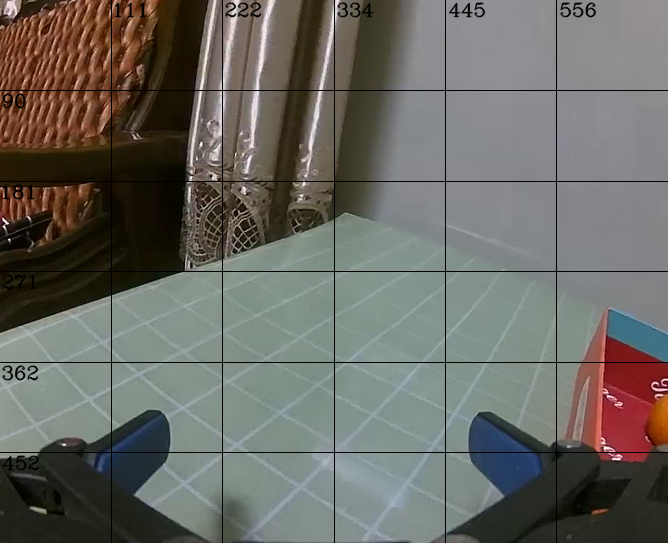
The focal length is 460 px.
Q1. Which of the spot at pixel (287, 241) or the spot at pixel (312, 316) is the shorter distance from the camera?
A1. the spot at pixel (312, 316)

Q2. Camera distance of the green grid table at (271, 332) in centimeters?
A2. 30.4 centimeters

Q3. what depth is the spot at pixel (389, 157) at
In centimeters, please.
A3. 61.8 centimeters

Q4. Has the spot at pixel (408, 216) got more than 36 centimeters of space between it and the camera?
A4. yes

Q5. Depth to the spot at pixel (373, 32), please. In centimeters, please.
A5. 58.3 centimeters

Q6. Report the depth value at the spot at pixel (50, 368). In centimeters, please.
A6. 22.1 centimeters

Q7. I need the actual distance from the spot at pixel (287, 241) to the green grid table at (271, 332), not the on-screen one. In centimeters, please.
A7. 18.3 centimeters

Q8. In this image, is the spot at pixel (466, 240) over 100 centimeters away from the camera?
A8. no

